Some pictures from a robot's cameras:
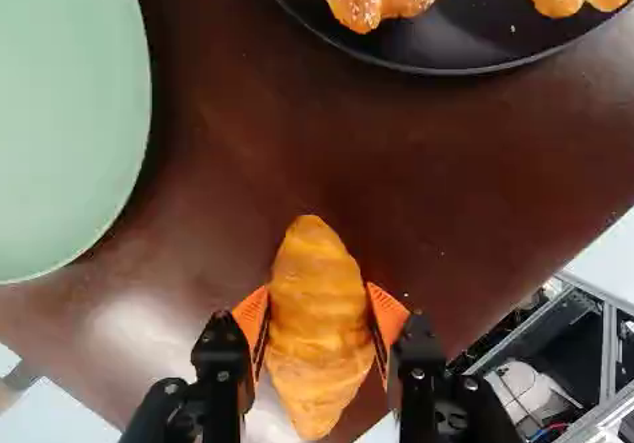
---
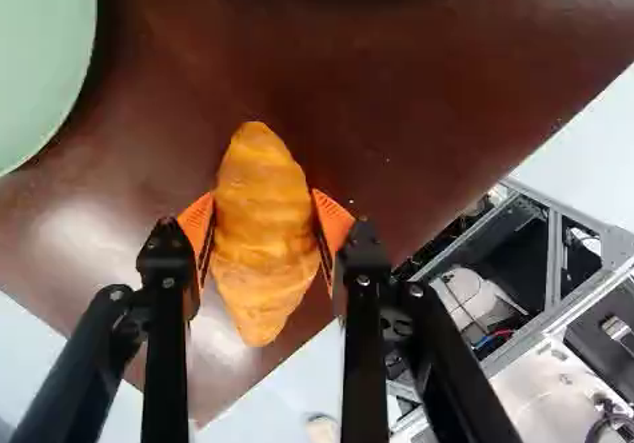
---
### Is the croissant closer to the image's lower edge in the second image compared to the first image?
no

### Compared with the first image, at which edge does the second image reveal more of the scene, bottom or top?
bottom

